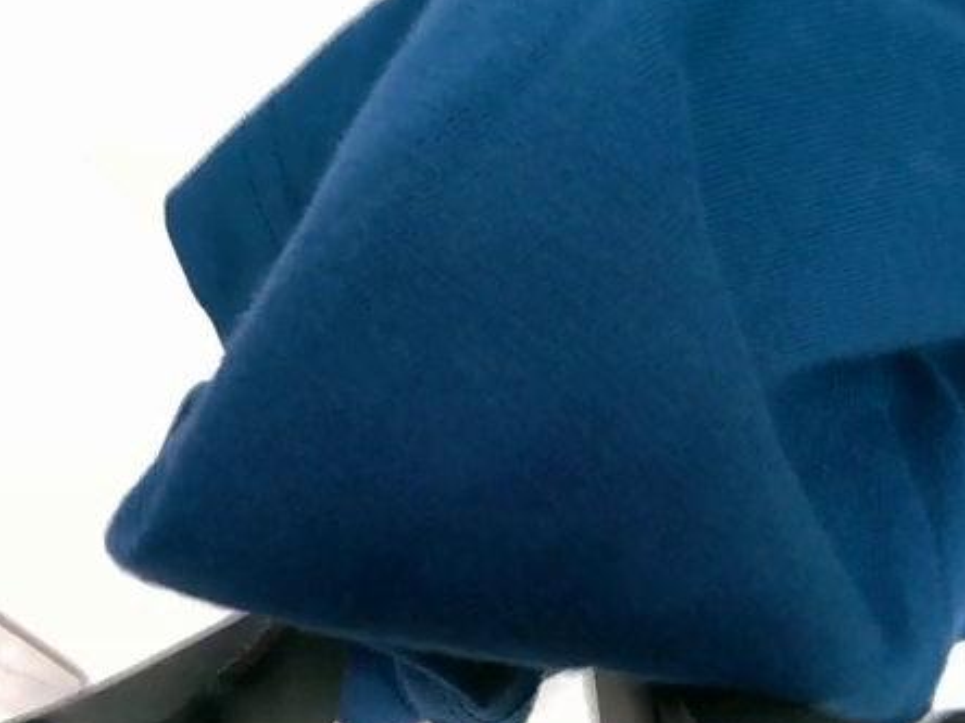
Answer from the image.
(1) Are my finger tips less than 3 cm off from the navy cloth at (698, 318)?
Solution: no
